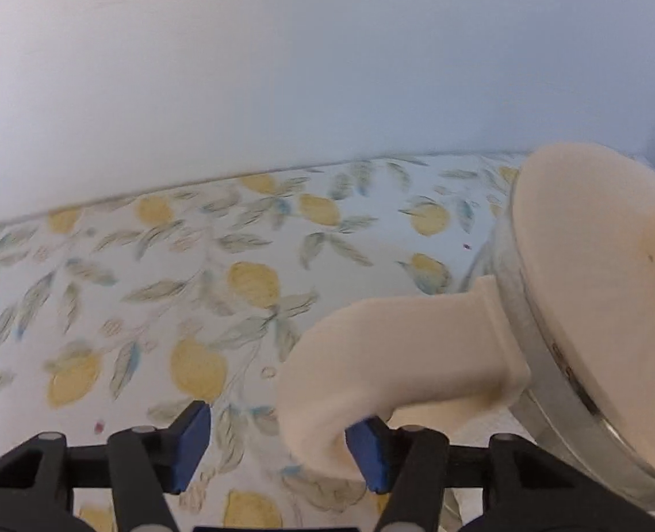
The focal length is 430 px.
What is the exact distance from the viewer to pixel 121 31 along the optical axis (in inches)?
9.69

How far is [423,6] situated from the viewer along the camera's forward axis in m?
0.309

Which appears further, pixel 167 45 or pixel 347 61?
pixel 347 61

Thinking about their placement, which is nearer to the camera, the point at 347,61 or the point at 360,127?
the point at 347,61

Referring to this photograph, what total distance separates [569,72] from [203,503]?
0.542 meters

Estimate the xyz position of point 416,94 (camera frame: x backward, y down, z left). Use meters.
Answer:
(-0.379, -0.162, -0.086)

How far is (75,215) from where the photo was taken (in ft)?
1.091

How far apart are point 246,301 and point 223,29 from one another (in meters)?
0.203

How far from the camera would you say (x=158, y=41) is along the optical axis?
0.867 ft

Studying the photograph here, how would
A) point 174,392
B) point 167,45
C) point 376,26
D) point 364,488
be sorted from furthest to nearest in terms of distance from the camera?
1. point 376,26
2. point 167,45
3. point 174,392
4. point 364,488

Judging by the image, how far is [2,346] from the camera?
24.4 cm

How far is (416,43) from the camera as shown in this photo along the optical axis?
33.6 cm

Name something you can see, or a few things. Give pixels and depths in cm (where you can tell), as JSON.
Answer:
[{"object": "tablecloth", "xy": [94, 314], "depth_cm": 27.4}, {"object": "big round cream lid", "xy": [623, 302]}, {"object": "cream handle", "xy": [370, 364]}, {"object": "container", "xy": [560, 405]}]

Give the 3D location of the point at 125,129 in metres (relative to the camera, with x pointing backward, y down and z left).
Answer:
(-0.308, -0.114, 0.160)

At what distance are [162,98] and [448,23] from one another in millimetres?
251

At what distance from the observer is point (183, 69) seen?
28.9cm

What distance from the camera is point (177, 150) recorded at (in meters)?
0.344

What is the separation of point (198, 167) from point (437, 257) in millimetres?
220
